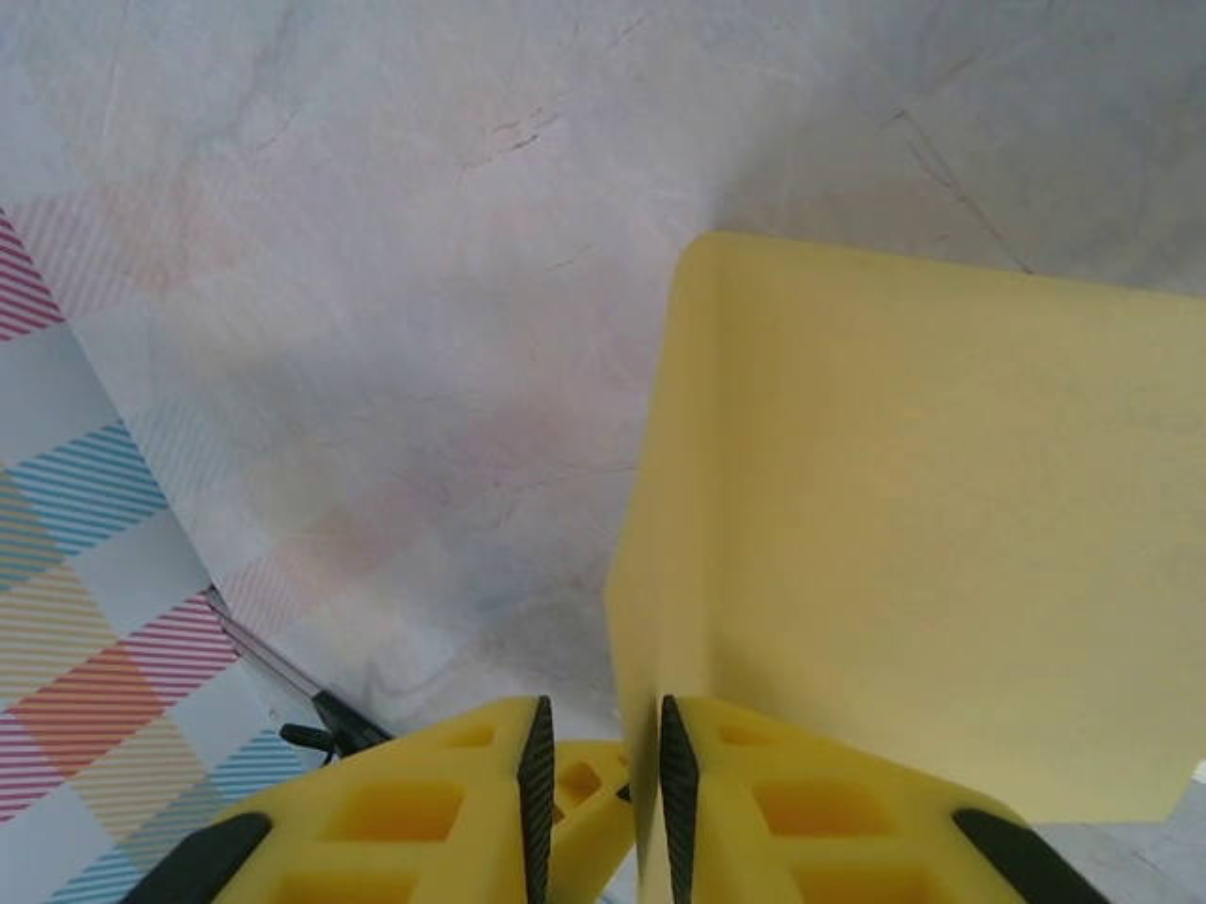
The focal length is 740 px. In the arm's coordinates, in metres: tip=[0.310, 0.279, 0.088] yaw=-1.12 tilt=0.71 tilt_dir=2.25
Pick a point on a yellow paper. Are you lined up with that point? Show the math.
Yellow paper: at (914, 537)
Going straight down, the gripper lands at: (852, 469)
Gap right in the image ≈ 0.014 m
Gap up in the image ≈ -0.010 m
Image right, in the arm's axes = (cos(yaw), sin(yaw)) = (cos(-1.12), sin(-1.12)) = (0.436, -0.900)
Image up, in the arm's axes = (-sin(yaw), cos(yaw)) = (0.900, 0.436)
Move = gap right × image right + gap up × image up = 0.014 × (0.436, -0.900) + (-0.010) × (0.900, 0.436) = (-0.003, -0.017) m
Target = tip + move = (0.310, 0.279) + (-0.003, -0.017) = (0.307, 0.262) m
Distance to move = √((-0.003)² + (-0.017)²) = 0.017 m
Lined up (within 0.02 m)? 0.017 < 0.02, so yes
